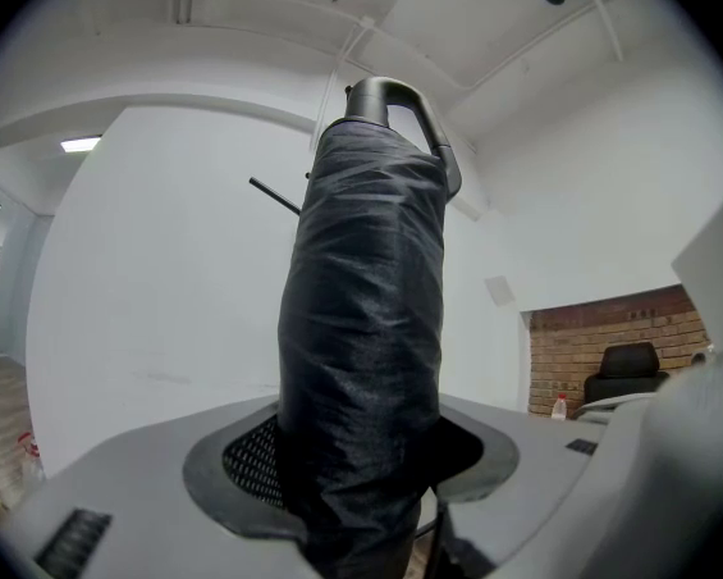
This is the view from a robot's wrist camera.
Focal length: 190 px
The spot at x=204, y=267 vs the spot at x=521, y=374: is the first one nearer the camera? Yes or no?
Yes.

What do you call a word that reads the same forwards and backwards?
A palindrome

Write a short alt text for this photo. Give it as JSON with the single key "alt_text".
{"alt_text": "A black fabric-wrapped object with a curved handle stands upright in front of a wrist camera in a white-walled room."}

If I'm looking through this camera, how far away is the spot at x=389, y=323? Round it.
Around 6 cm.

Along the viewing direction, how far away is the spot at x=215, y=156? Round it.
Around 56 cm.

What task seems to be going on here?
Handling a folded umbrella

In this photo, does the folded umbrella at x=366, y=337 lie less than 2 cm from the point the shot was taken from? Yes or no?
No.

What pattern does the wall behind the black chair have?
Brown brickwork

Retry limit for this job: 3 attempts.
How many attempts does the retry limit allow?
3 attempts

